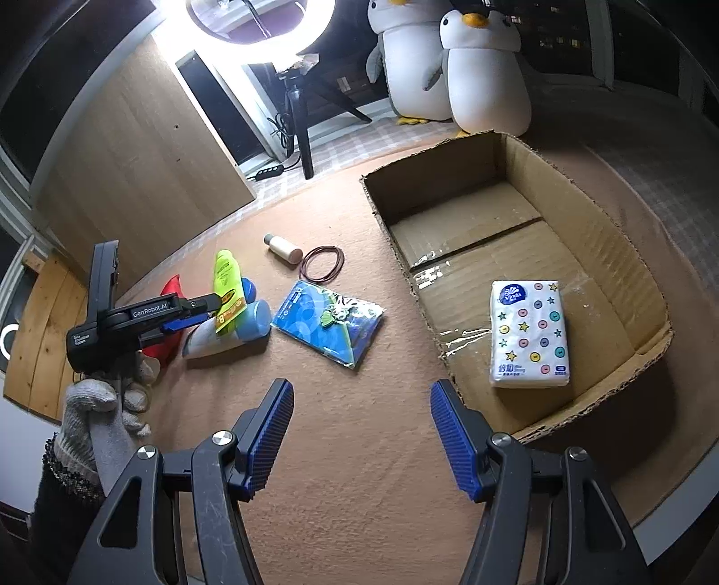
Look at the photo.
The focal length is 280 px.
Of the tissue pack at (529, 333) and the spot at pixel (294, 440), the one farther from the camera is the spot at pixel (294, 440).
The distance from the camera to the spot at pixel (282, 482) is twenty centimetres.
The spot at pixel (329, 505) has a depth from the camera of eighteen centimetres.
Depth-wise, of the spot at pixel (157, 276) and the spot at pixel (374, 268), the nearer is the spot at pixel (374, 268).
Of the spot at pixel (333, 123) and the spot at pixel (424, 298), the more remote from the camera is the spot at pixel (333, 123).
